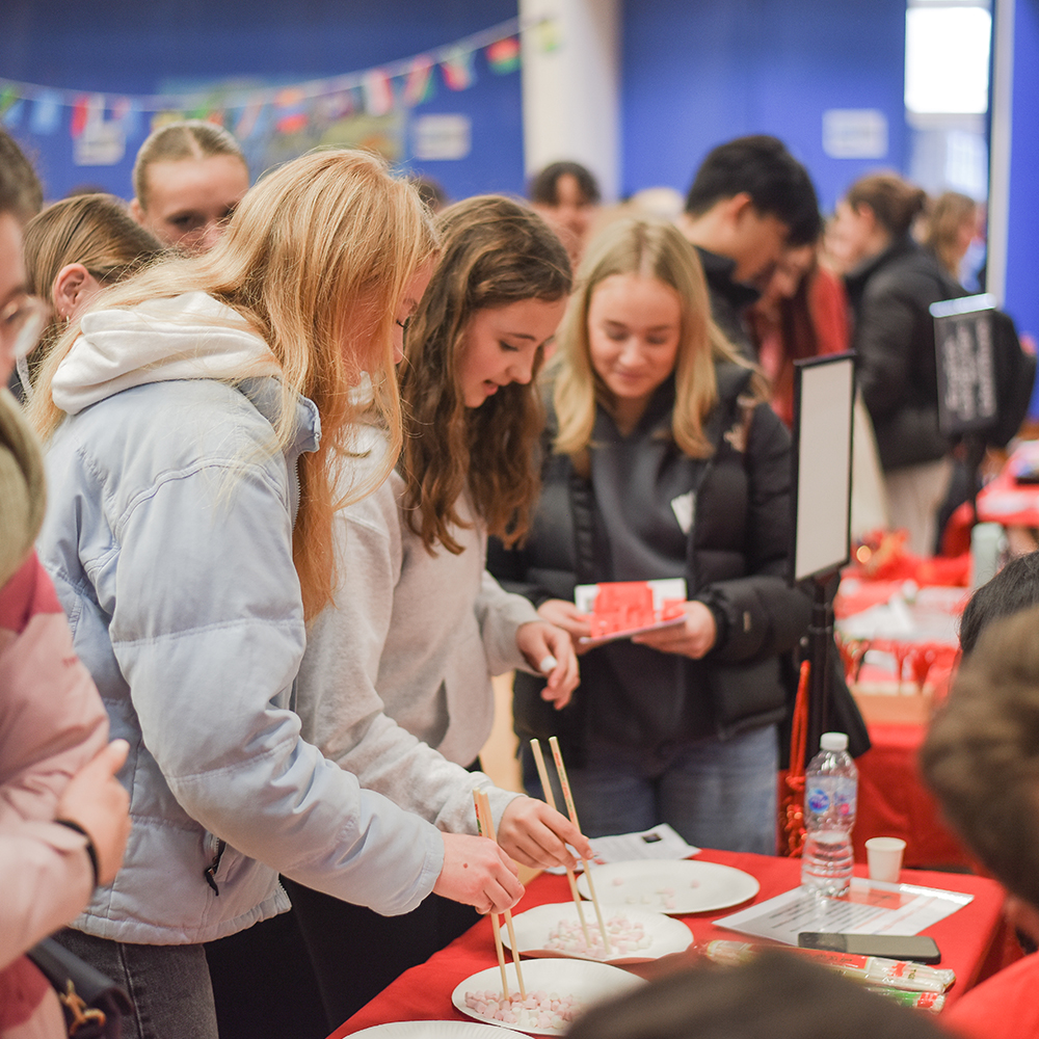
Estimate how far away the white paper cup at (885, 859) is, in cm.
187.6
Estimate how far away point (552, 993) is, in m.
1.504
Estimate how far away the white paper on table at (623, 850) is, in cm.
203.0
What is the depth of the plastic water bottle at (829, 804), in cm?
186.6
